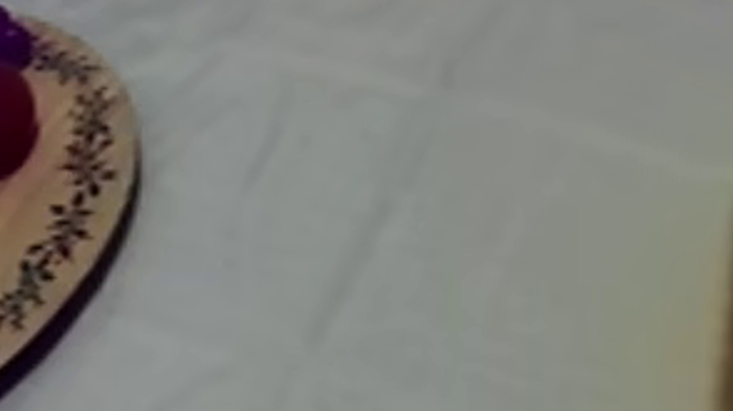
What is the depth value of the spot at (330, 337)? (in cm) 35
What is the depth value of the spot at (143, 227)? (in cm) 38
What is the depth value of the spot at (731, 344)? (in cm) 35
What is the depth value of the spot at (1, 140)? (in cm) 39
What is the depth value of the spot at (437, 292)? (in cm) 36
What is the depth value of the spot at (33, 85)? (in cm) 44
